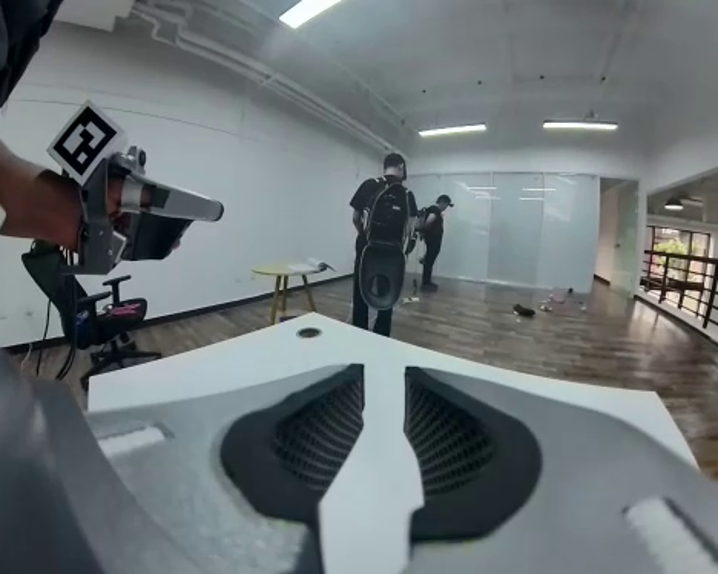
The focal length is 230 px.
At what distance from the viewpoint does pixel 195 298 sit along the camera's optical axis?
2.315 meters

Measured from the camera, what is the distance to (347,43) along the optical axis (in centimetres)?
213.0

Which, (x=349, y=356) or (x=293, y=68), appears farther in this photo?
(x=293, y=68)

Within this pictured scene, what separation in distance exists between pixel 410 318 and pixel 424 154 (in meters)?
3.791

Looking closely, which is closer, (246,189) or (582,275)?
(246,189)

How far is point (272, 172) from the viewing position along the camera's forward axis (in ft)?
8.953

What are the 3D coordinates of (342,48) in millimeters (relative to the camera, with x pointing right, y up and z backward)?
(-319, 3148, -2217)

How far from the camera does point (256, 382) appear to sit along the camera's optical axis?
377 millimetres

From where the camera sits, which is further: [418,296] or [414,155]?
[414,155]

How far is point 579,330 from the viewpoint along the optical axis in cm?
189.1

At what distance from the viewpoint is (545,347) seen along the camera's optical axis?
1.716 m

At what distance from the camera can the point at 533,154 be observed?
10.495 ft

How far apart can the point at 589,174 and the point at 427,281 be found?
143.21 inches

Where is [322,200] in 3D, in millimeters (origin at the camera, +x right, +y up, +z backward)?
(-586, 1349, -3513)

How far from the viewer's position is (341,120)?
289.3 centimetres

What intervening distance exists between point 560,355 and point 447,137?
4.504m

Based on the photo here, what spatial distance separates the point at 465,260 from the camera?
438.0 cm

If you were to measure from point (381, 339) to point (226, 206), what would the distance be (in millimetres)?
2601

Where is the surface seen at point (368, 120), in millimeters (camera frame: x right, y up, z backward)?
(120, 3062, -3686)

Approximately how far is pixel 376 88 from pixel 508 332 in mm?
4218

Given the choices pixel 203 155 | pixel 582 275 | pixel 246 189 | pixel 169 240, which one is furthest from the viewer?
pixel 582 275

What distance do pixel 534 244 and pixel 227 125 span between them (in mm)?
5069

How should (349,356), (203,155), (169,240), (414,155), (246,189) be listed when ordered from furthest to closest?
(414,155)
(246,189)
(203,155)
(349,356)
(169,240)
